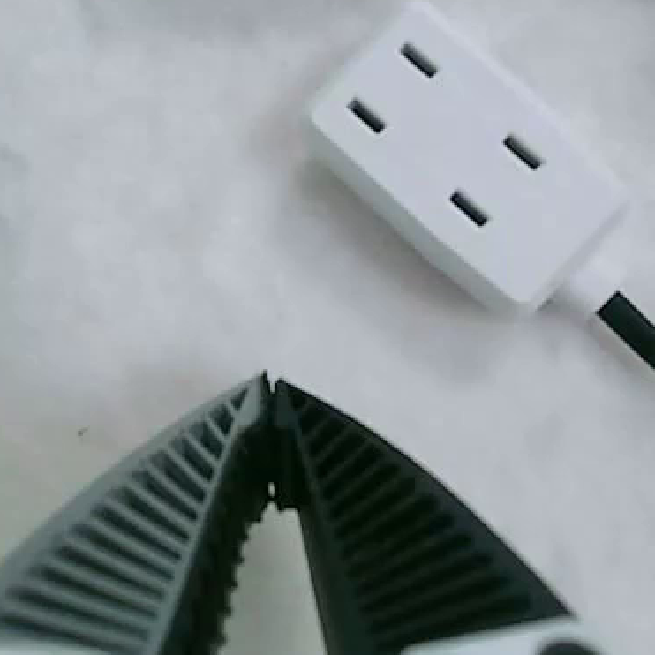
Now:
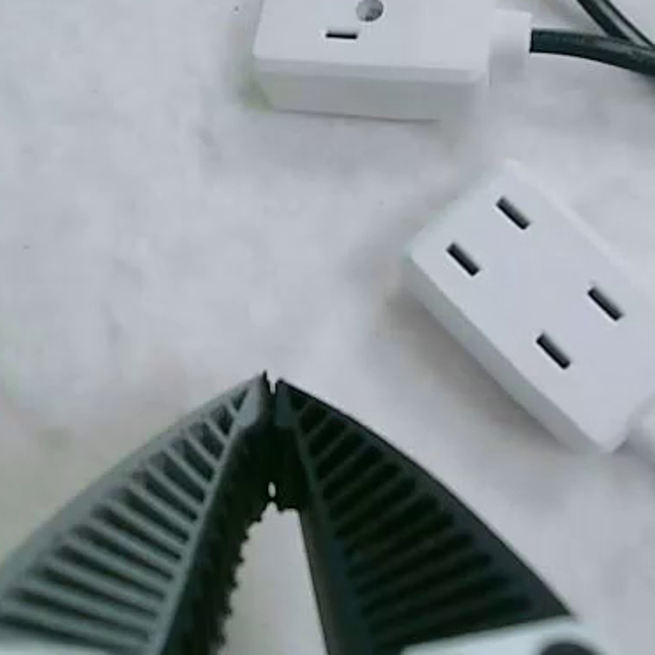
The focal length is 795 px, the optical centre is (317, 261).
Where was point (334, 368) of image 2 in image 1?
[243, 249]
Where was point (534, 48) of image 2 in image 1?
out of view
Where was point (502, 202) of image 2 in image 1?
[406, 48]
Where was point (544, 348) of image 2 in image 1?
[459, 206]
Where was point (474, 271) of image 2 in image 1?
[379, 128]
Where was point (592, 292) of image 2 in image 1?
[508, 141]
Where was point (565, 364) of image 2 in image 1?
[482, 221]
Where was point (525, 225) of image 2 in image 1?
[432, 72]
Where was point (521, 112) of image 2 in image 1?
out of view
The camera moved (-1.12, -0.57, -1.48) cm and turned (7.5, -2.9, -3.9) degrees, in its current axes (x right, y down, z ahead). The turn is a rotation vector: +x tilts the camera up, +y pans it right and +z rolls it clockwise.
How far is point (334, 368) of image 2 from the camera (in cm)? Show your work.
Same point in image 1: (243, 249)
Lens distortion: small
With the camera's turn undone = (243, 249) rotated by (-7.5, 2.9, 3.9) degrees = (281, 350)
Shift in x = 281 − 334 = -53 px
Pixels from centre = 281 − 317 = -36 px
Depth = (focal length × move right − pixels from centre × move ahead) ÷ shift = (795 × (-1.12) − (-36) × (-1.48)) ÷ (-53) = (-890.4 − 53.28) ÷ (-53) = -943.68 ÷ (-53) = 17.8 cm
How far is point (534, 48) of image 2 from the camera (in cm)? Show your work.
Same point in image 1: out of view, so can't triangulate
Depth ≈ 18.1 cm
